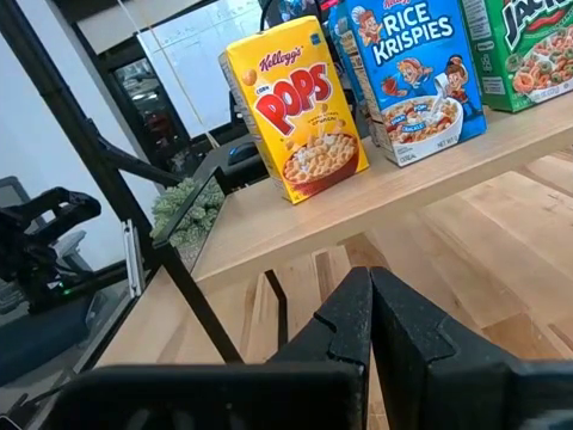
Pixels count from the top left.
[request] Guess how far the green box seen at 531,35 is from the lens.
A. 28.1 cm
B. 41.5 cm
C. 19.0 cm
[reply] A
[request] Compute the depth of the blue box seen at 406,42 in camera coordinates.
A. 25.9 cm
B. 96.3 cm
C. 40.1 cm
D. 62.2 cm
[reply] A
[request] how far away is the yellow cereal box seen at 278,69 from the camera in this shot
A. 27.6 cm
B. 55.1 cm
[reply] A
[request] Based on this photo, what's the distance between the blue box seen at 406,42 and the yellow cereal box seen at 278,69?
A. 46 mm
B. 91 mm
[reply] B
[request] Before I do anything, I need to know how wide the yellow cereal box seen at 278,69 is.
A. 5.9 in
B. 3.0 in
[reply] B
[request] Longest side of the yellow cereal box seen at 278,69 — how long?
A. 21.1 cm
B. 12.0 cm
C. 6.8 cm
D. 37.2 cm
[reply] B
